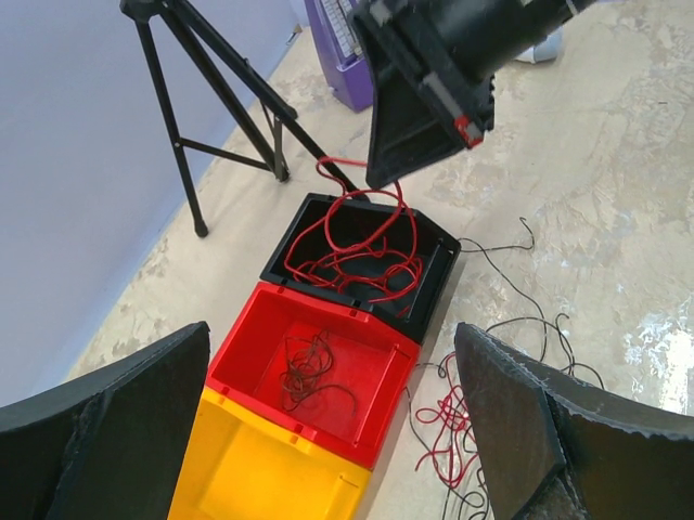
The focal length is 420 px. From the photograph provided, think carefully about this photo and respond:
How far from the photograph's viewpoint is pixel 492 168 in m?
0.522

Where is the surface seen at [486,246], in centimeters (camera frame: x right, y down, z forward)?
(14.8, -1.9, 47.2)

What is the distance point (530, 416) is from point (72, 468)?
88mm

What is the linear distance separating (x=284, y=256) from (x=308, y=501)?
0.247 metres

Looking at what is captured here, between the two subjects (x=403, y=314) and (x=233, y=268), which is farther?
(x=233, y=268)

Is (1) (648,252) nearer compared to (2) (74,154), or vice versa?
(1) (648,252)

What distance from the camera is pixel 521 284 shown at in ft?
1.430

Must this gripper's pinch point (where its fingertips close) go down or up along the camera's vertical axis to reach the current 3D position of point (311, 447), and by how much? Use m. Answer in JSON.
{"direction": "down", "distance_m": 0.127}

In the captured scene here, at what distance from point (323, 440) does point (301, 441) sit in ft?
0.059

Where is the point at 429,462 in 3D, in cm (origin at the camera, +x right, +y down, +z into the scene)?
(6.9, 18.0, 38.1)

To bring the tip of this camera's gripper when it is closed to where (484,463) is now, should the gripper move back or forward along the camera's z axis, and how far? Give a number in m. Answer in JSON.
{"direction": "back", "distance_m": 0.030}

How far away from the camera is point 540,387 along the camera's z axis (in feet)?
0.289

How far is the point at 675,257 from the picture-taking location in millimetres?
398

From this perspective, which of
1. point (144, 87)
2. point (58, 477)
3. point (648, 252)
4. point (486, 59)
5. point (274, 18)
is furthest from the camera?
point (274, 18)

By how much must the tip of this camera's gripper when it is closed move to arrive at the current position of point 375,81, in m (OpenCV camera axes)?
(0.021, -0.130, 0.097)

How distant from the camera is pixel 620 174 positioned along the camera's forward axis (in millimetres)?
460

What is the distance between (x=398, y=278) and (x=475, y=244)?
3.74 inches

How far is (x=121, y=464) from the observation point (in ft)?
0.297

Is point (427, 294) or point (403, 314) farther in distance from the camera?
point (403, 314)

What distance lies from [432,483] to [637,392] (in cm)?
19.2

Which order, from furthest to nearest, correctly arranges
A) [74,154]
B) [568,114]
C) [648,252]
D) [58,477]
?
1. [74,154]
2. [568,114]
3. [648,252]
4. [58,477]

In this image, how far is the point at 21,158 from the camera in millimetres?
532

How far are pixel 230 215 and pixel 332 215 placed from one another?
0.222m

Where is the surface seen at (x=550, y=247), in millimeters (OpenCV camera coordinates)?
(208, -17, 445)

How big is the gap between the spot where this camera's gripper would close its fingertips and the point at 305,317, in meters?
0.325

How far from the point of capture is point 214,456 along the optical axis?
43.7 centimetres

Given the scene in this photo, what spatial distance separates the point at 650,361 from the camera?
362 millimetres
